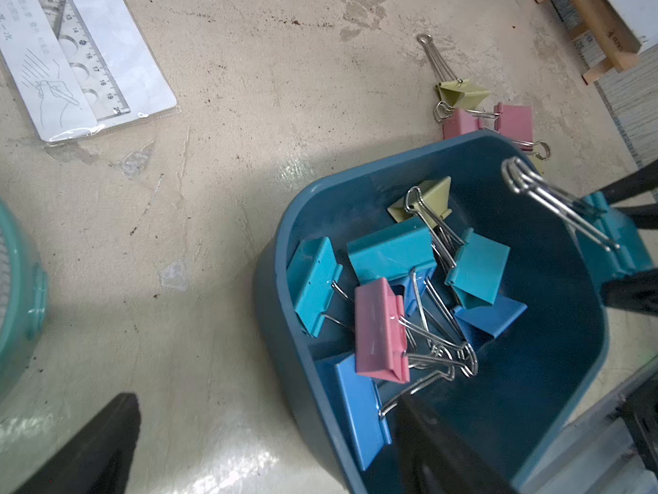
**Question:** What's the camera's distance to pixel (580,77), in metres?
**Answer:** 0.555

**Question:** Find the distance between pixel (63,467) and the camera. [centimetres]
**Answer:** 5.8

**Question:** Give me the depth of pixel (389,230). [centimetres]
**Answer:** 22.2

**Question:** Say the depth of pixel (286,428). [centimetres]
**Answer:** 17.4

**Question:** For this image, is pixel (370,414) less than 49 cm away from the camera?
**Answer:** Yes.

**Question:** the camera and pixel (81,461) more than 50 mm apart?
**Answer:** Yes.

